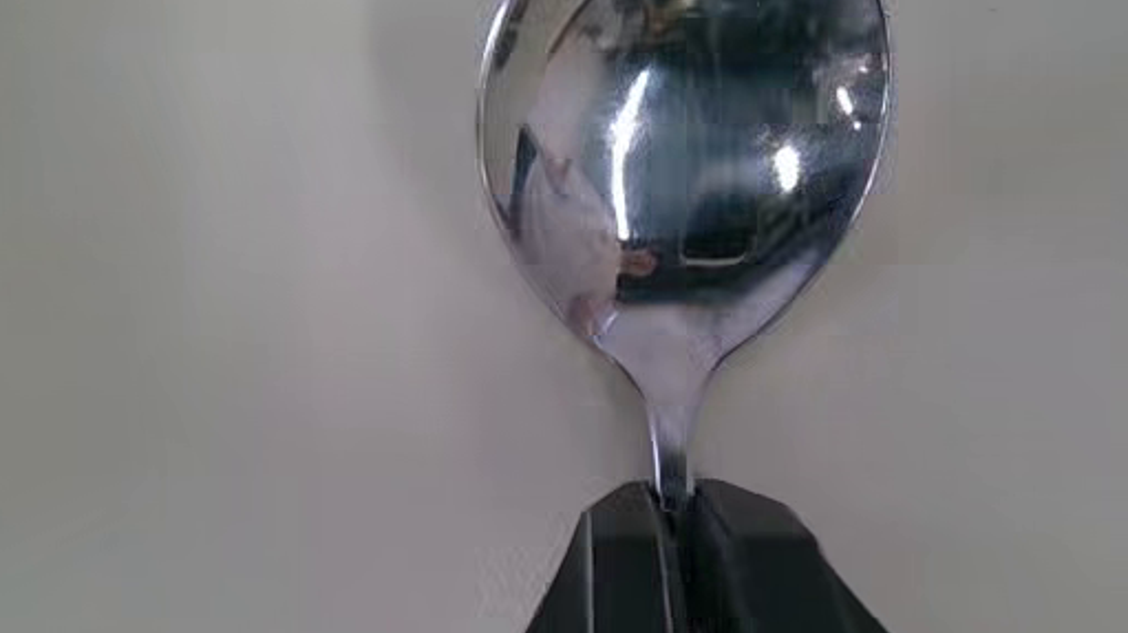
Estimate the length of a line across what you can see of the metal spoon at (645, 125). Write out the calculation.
True size ≈ 4.6 cm
Edge pixels: (495, 17), (828, 258)
Size in the image = √((828 − 495)² + (258 − 17)²) = 411 px
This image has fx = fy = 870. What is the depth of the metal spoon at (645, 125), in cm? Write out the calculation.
Depth = focal length × true size ÷ size in the image = 870 × 4.6 ÷ 411 = 9.7 cm
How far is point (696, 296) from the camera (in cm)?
9.8
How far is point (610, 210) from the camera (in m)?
0.10
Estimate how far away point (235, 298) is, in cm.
11.7
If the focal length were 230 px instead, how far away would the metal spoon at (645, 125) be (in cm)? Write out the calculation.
Depth = focal length × true size ÷ size in the image = 230 × 4.6 ÷ 411 = 2.6 cm
